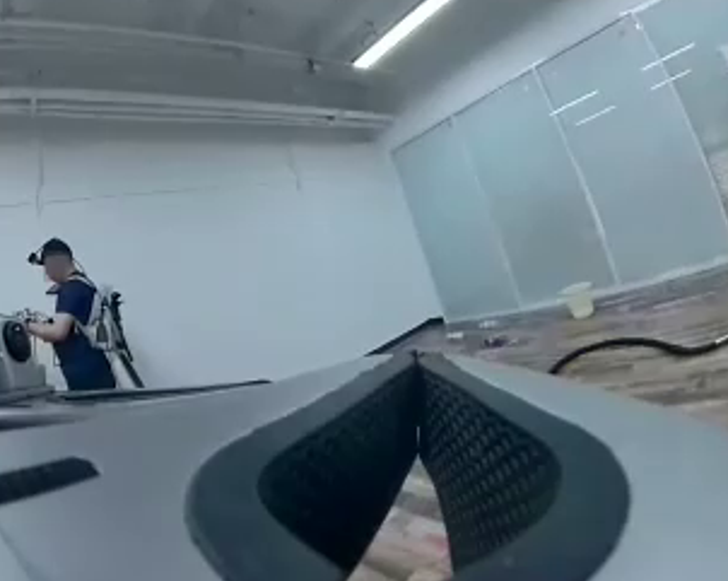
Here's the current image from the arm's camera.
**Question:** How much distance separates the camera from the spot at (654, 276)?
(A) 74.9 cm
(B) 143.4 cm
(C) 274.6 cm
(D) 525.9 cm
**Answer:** (C) 274.6 cm

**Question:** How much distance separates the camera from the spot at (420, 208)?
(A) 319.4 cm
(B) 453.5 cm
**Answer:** (B) 453.5 cm

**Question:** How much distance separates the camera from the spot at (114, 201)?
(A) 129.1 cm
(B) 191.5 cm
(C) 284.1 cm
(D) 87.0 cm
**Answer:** (C) 284.1 cm

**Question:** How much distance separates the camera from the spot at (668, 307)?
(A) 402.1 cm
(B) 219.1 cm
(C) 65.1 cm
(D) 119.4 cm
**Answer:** (B) 219.1 cm

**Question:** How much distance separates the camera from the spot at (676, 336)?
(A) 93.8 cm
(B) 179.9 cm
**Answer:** (B) 179.9 cm

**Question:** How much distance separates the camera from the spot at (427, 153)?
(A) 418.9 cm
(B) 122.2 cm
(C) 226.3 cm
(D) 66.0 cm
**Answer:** (A) 418.9 cm

